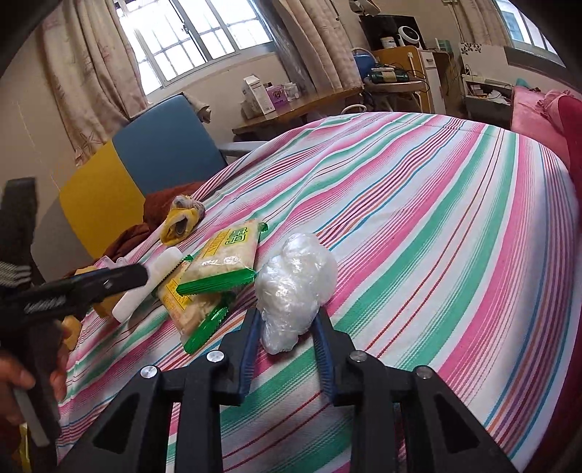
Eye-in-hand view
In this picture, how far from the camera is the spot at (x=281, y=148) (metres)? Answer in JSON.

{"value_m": 0.42}

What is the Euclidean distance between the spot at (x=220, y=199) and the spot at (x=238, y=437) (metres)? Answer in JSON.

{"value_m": 0.33}

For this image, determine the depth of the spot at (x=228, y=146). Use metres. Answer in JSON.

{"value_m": 0.79}

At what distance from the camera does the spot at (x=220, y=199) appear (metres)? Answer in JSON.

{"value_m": 0.35}

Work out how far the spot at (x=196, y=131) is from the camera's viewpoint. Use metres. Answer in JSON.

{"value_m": 0.80}

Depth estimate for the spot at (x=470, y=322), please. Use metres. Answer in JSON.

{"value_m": 0.08}

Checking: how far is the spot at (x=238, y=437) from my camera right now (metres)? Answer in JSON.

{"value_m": 0.09}

